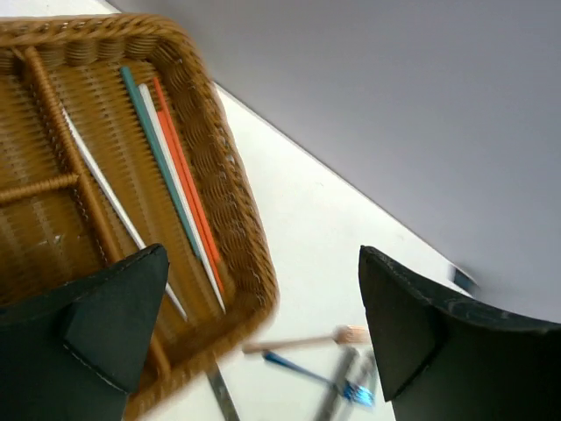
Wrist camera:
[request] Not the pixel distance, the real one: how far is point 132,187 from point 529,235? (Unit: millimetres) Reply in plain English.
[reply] About 526 millimetres apart.
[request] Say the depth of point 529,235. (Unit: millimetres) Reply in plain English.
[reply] The camera is 486 millimetres from point 529,235.
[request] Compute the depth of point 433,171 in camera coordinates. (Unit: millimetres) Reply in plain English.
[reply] Close to 411 millimetres.
